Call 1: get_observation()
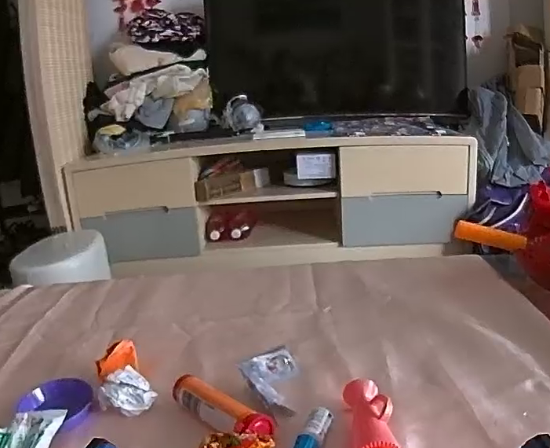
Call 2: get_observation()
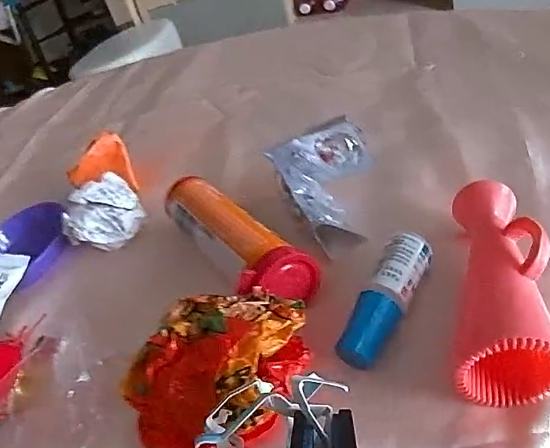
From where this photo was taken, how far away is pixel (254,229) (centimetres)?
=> 20 centimeters.
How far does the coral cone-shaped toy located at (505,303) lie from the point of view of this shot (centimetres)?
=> 14 centimeters.
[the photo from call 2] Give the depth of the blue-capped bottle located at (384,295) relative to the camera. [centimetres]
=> 17 centimeters.
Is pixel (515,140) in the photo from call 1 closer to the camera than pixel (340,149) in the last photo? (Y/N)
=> N.
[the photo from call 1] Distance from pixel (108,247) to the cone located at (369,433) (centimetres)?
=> 160 centimeters.
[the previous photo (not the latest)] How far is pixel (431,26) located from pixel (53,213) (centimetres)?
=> 169 centimeters.
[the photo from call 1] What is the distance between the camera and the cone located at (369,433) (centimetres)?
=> 29 centimeters.
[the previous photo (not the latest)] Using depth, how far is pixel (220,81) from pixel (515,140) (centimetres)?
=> 118 centimeters.
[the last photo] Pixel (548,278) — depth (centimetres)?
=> 17 centimeters.
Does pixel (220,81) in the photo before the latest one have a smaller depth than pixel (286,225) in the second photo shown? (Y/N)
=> N.
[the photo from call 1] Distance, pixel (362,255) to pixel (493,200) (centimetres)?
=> 52 centimeters.
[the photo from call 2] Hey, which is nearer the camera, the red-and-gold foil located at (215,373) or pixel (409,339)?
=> The red-and-gold foil located at (215,373).
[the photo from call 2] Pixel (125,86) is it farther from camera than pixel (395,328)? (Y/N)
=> Y.
